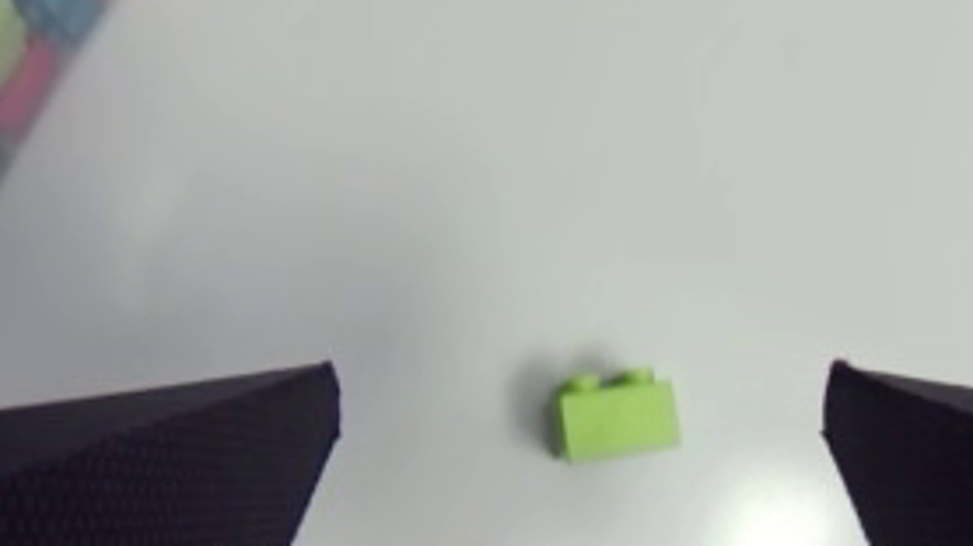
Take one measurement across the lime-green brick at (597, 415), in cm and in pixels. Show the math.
Actual span ≈ 3.2 cm
Edges: (557, 421), (672, 405)
Span in pixels = sqrt((672 - 557)^2 + (421 - 405)^2) = 116 px
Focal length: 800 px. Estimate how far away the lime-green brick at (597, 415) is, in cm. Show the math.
Depth = focal length * actual span / span in pixels = 800 * 3.2 / 116 = 22.1 cm
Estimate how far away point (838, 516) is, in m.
0.239
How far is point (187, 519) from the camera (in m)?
0.065
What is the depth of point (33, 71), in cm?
22.4
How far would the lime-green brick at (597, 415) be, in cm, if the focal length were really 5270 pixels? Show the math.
Depth = focal length * actual span / span in pixels = 5270 * 3.2 / 116 = 145.4 cm
